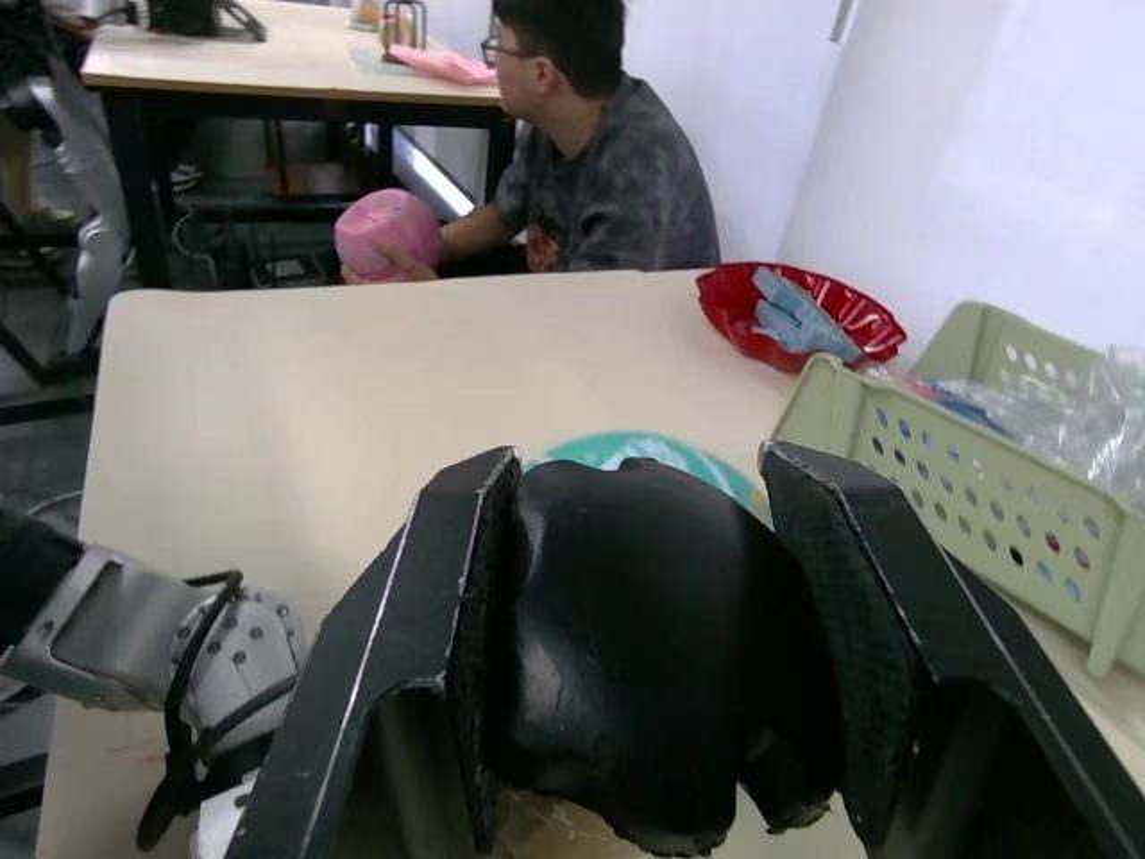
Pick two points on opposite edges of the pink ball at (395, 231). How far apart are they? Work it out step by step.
Real span ~ 17.4 cm
Edge pixels: (336, 247), (437, 221)
Span in pixels = sqrt((437 - 336)**2 + (247 - 221)**2) = 104 px
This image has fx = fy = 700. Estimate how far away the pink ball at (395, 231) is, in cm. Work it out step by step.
Depth = focal length * real span / span in pixels = 700 * 17.4 / 104 = 117.1 cm
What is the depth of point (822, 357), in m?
0.539
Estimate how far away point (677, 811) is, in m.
0.063
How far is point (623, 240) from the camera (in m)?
1.014
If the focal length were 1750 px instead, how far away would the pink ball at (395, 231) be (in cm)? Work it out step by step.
Depth = focal length * real span / span in pixels = 1750 * 17.4 / 104 = 292.8 cm
